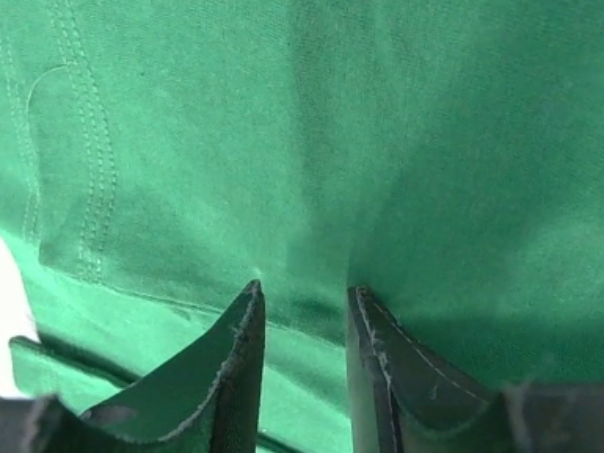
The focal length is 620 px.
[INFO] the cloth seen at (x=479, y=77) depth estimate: 0.102 meters
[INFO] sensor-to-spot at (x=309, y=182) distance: 0.137 meters
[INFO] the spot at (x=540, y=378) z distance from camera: 0.136 meters
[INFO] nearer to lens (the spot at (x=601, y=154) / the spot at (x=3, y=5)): the spot at (x=601, y=154)
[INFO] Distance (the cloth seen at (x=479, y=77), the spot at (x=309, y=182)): 0.047 meters
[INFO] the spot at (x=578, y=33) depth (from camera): 0.091 meters
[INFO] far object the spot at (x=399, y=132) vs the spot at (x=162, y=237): the spot at (x=162, y=237)
